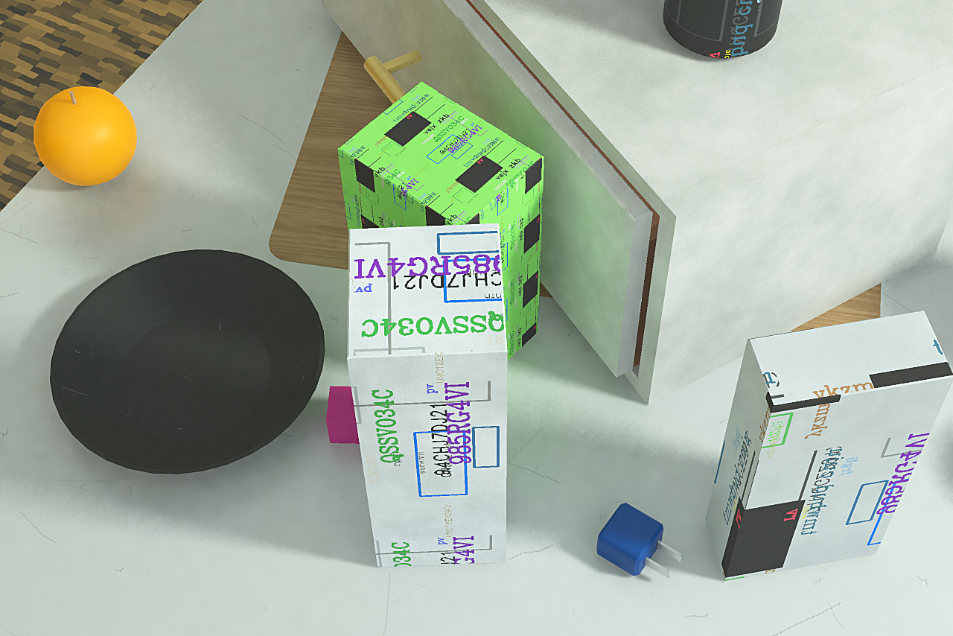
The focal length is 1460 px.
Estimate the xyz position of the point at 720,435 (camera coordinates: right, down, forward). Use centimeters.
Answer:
(14.7, 7.1, 87.8)

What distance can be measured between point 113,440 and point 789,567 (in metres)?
0.399

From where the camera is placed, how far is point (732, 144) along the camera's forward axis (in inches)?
30.62

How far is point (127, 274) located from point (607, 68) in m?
0.335

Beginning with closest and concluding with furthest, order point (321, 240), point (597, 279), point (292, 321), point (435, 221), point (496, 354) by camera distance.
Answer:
1. point (496, 354)
2. point (435, 221)
3. point (597, 279)
4. point (292, 321)
5. point (321, 240)

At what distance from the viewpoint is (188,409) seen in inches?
35.00

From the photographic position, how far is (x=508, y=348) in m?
0.900

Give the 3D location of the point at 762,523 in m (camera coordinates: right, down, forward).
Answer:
(0.151, 0.108, 0.770)

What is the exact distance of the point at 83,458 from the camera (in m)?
0.874

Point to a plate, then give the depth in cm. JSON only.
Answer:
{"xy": [187, 361], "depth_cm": 91.0}

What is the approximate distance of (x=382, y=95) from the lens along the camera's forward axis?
1.051m

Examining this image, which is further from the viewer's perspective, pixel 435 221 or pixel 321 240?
pixel 321 240

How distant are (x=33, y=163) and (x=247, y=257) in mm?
1019

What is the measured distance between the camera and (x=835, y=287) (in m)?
0.913

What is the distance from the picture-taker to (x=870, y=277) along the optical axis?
930 mm

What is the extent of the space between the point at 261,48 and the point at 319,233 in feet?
0.616

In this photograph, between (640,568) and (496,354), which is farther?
(640,568)

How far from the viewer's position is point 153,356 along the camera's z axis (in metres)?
0.913
